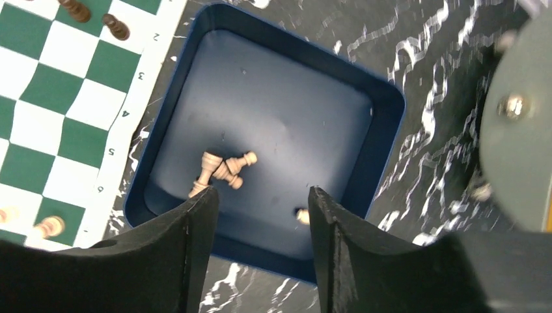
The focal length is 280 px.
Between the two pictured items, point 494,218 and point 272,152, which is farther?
point 494,218

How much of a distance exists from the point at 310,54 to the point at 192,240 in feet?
0.626

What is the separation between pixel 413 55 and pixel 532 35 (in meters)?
0.097

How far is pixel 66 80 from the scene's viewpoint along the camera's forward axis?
9.46 inches

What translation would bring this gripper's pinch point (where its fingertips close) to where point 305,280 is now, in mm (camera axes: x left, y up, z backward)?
(-32, -82, -85)

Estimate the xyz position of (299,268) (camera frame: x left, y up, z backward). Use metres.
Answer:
(-0.021, -0.099, -0.257)

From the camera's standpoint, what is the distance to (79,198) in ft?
0.815

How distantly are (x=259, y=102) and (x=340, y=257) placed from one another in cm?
20.9

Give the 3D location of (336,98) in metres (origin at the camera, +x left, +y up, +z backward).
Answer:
(-0.060, 0.061, -0.282)

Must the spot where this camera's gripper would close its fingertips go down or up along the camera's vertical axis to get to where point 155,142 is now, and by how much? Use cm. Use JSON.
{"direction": "up", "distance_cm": 3.1}

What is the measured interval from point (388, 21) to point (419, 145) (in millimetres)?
134

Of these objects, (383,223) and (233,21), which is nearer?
(233,21)

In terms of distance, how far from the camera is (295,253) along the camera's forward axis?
0.286 m

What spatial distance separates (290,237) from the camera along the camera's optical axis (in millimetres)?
284

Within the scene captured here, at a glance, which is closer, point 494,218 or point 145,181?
point 145,181

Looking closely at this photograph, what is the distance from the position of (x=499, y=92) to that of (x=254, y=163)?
251 mm

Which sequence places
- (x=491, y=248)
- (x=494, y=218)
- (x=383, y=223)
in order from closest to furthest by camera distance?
(x=491, y=248) → (x=383, y=223) → (x=494, y=218)

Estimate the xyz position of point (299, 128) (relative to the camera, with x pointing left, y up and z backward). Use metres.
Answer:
(-0.022, 0.031, -0.278)

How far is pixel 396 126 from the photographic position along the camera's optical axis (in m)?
0.240

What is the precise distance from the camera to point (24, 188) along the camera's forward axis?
0.241 metres

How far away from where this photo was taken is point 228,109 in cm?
26.5

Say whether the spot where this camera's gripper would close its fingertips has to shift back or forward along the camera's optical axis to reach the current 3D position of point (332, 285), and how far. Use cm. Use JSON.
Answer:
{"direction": "back", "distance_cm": 5.8}

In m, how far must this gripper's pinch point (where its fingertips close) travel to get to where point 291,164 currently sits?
0.132

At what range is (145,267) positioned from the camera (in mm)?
67

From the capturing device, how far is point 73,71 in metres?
0.241

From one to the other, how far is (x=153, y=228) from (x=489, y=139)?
318 millimetres

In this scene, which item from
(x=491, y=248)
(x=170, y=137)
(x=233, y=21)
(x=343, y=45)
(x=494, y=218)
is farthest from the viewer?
(x=494, y=218)
